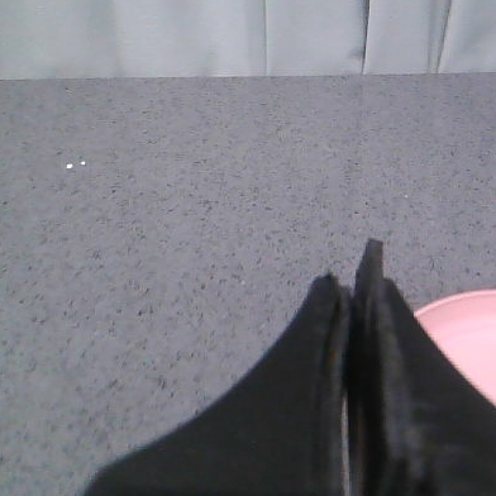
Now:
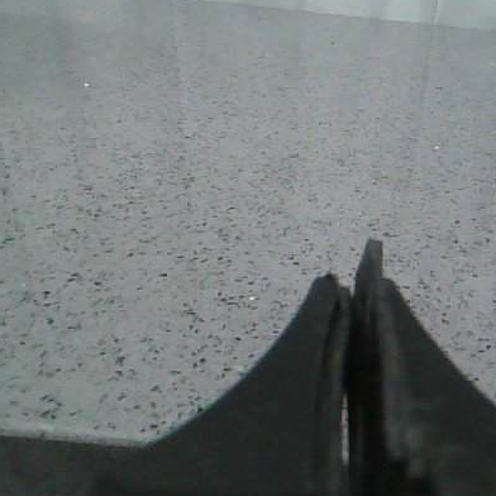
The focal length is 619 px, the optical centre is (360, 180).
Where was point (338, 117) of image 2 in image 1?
[157, 296]
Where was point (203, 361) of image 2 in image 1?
out of view
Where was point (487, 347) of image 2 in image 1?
out of view
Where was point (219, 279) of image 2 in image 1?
out of view
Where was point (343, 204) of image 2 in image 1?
hidden
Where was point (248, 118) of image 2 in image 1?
[57, 326]
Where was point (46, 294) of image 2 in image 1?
out of view
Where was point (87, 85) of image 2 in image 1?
out of view
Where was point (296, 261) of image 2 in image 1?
out of view
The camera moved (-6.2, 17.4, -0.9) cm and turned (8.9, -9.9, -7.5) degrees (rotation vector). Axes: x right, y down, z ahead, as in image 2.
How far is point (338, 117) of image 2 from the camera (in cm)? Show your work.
In image 1: (157, 296)
Lens distortion: small
Without the rotation = (157, 296) rotated by (-8.9, 9.9, 7.5) degrees = (245, 371)
Shift in y = 371 - 117 = 254 px
Pixels from centre = 371 - 180 = 191 px
Depth = (focal length * move down - pixels from centre * move ahead) / shift = (619 * 17.4 - 191 * (-0.9)) / 254 = (10770.6 - (-171.9)) / 254 = 10942.5 / 254 = 43.1 cm
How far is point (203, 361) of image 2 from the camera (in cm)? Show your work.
In image 1: out of view, so can't triangulate
Depth by eye: about 20.8 cm
